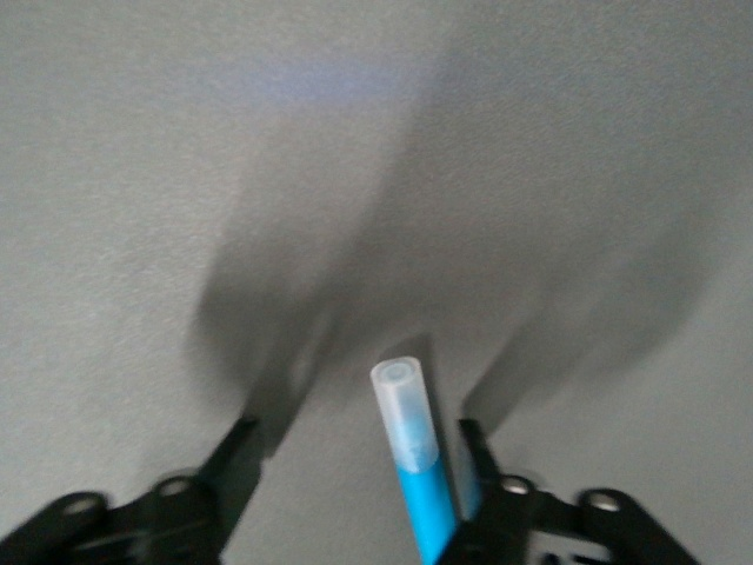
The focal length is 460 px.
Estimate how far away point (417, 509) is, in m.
0.155
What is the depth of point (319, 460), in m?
0.153
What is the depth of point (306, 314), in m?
0.134
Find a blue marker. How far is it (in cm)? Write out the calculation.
Position in the image: (395, 377)
Edge pixels: (396, 465), (438, 455)
Size in the image = √((438 - 396)² + (465 - 455)²) = 43 px
Actual size ≈ 1.4 cm
Distance = focal length × actual size / size in the image = 460 × 1.4 / 43 = 15.0 cm
